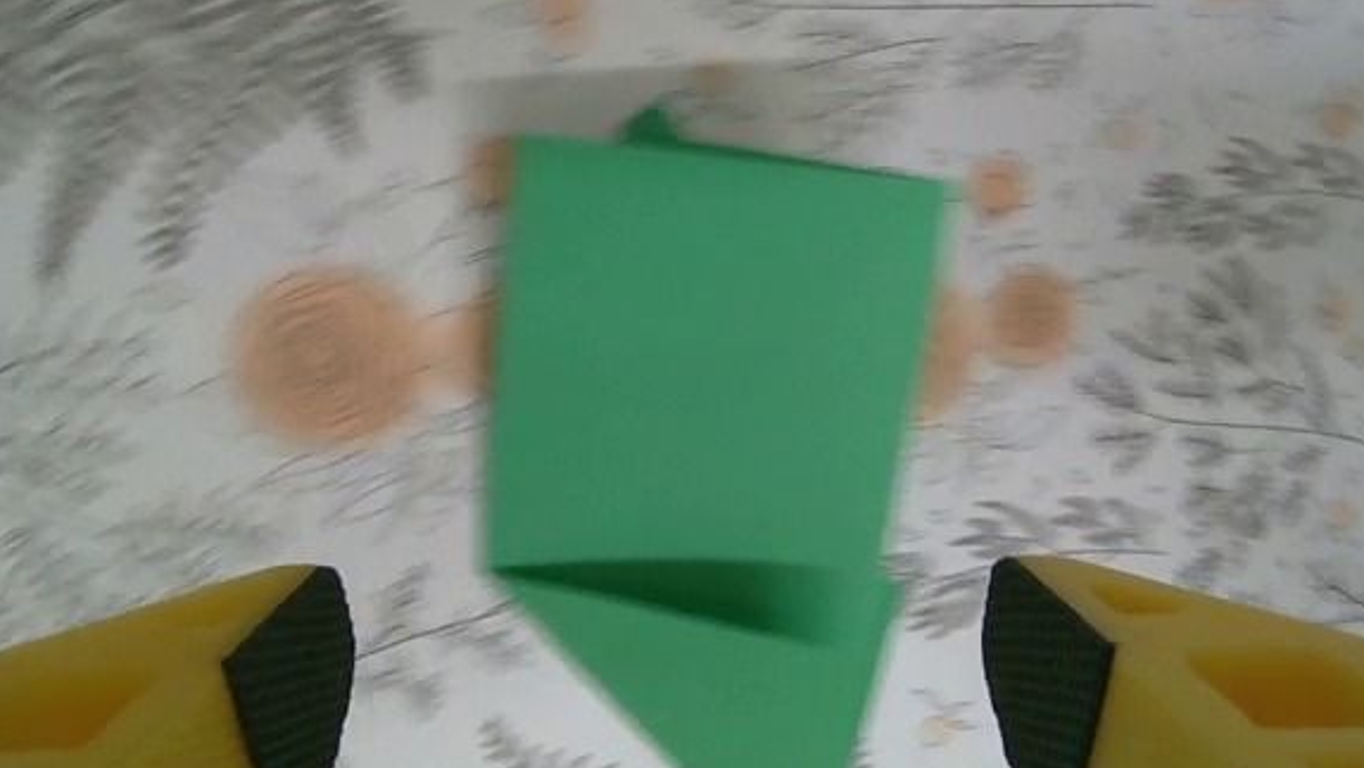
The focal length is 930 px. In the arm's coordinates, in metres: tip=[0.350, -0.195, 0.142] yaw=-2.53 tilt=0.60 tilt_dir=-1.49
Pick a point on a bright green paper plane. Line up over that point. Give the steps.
Bright green paper plane: at (716, 315)
Spot straight below the gripper: (478, 445)
Error right in the image ≈ 0.049 m
Error up in the image ≈ 0.029 m
Image right, in the arm's axes = (cos(yaw), sin(yaw)) = (cos(-2.53), sin(-2.53)) = (-0.819, -0.574)
Image up, in the arm's axes = (-sin(yaw), cos(yaw)) = (0.574, -0.819)
Move = error right × image right + error up × image up = 0.049 × (-0.819, -0.574) + 0.029 × (0.574, -0.819) = (-0.023, -0.052) m
New position = tip + move = (0.350, -0.195) + (-0.023, -0.052) = (0.327, -0.247) m
Length of the move = √((-0.023)² + (-0.052)²) = 0.057 m
Lined up already (within 0.02 m)? 0.057 ≥ 0.02, so no
